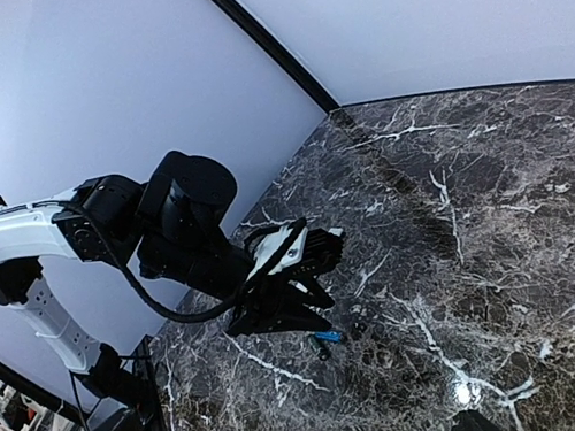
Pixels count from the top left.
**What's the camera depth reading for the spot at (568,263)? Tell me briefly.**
The spot at (568,263) sits 0.267m from the camera.

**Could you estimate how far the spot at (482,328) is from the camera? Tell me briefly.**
From where the picture was taken, the spot at (482,328) is about 0.296m away.

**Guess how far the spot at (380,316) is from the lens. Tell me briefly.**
The camera is separated from the spot at (380,316) by 0.396m.

